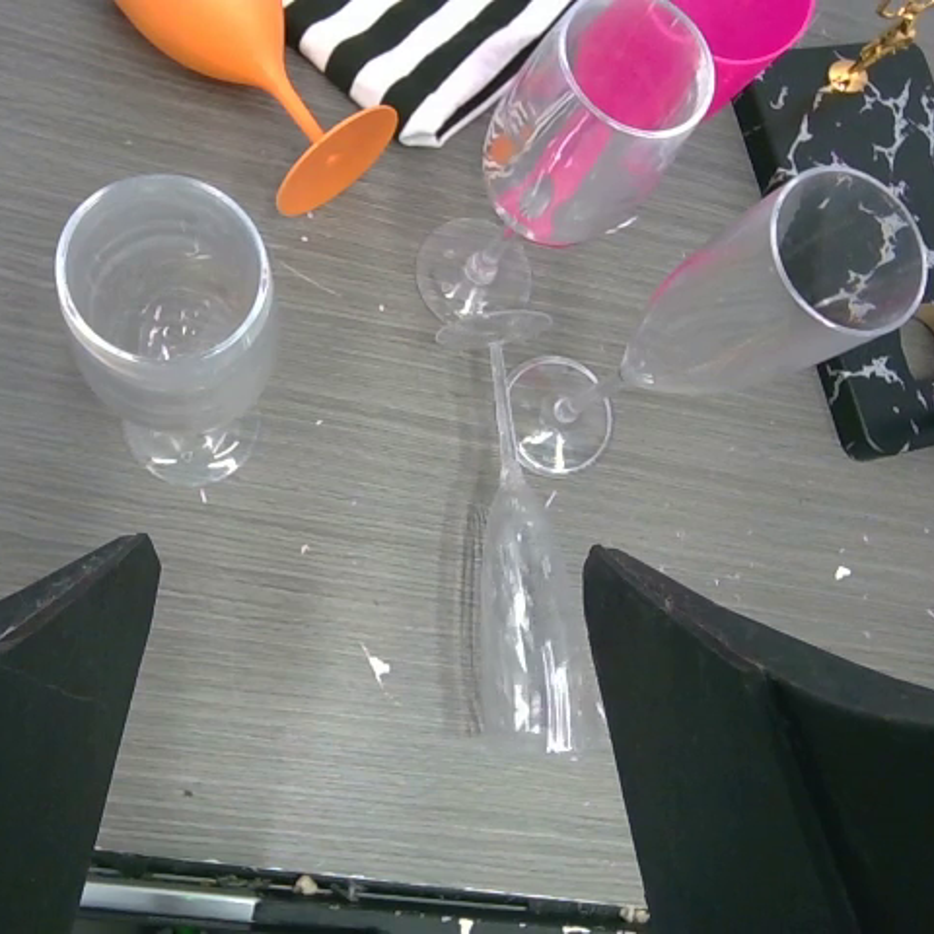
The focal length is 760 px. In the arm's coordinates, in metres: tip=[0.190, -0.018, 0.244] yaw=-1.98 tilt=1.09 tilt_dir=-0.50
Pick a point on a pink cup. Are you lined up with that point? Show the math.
Pink cup: at (750, 34)
Going straight down, the gripper lands at: (287, 599)
Gap right in the picture ≈ 0.172 m
Gap up in the picture ≈ 0.228 m
Picture right, in the arm's axes = (cos(yaw), sin(yaw)) = (cos(-1.98), sin(-1.98)) = (-0.398, -0.917)
Picture up, in the arm's axes = (-sin(yaw), cos(yaw)) = (0.917, -0.398)
Move = gap right × picture right + gap up × picture up = 0.172 × (-0.398, -0.917) + 0.228 × (0.917, -0.398) = (0.141, -0.248) m
New position = tip + move = (0.190, -0.018) + (0.141, -0.248) = (0.331, -0.266) m
Distance to move = √(0.141² + (-0.248)²) = 0.285 m
Lined up (within 0.02 m)? 0.285 ≥ 0.02, so no
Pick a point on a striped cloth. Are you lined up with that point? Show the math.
Striped cloth: at (438, 59)
Going straight down, the gripper lands at: (287, 599)
Gap right in the picture ≈ 0.073 m
Gap up in the picture ≈ 0.302 m
Picture right, in the arm's axes = (cos(yaw), sin(yaw)) = (cos(-1.98), sin(-1.98)) = (-0.398, -0.917)
Picture up, in the arm's axes = (-sin(yaw), cos(yaw)) = (0.917, -0.398)
Move = gap right × picture right + gap up × picture up = 0.073 × (-0.398, -0.917) + 0.302 × (0.917, -0.398) = (0.248, -0.187) m
New position = tip + move = (0.190, -0.018) + (0.248, -0.187) = (0.438, -0.205) m
Distance to move = √(0.248² + (-0.187)²) = 0.311 m
Lined up (within 0.02 m)? 0.311 ≥ 0.02, so no
